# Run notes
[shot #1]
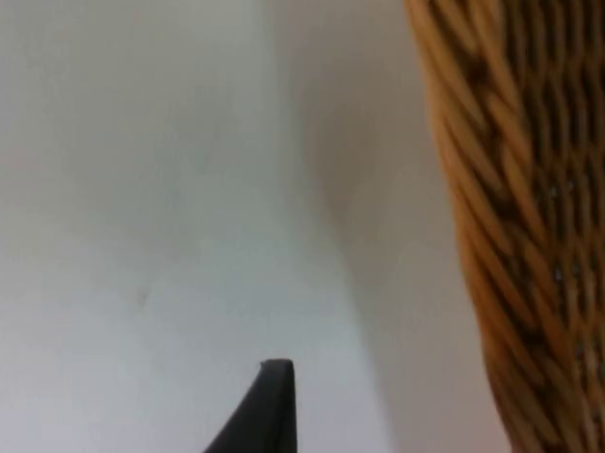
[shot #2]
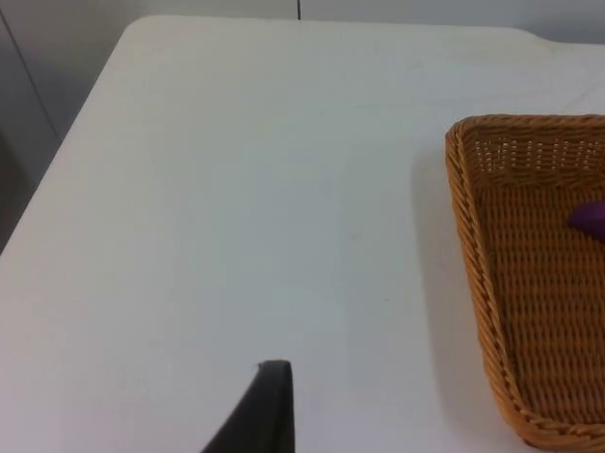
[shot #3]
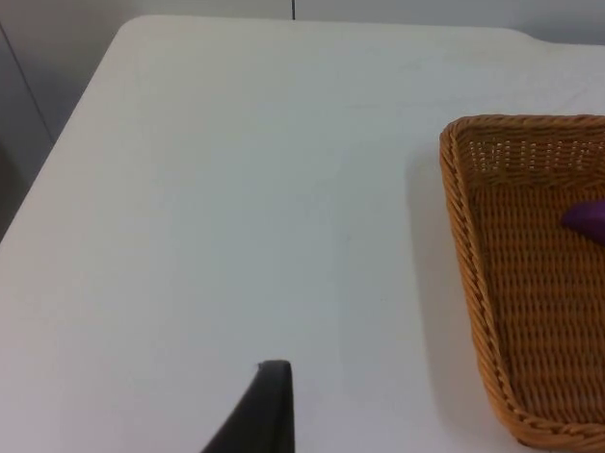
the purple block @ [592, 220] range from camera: 50 cm.
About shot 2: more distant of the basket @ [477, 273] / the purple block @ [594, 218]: The purple block.
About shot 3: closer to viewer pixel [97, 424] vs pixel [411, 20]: Pixel [97, 424].
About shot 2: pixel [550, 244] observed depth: 51 cm.
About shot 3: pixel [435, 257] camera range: 51 cm.
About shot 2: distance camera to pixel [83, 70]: 87 cm.
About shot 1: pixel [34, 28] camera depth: 16 cm.
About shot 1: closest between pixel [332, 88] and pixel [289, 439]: Pixel [289, 439].
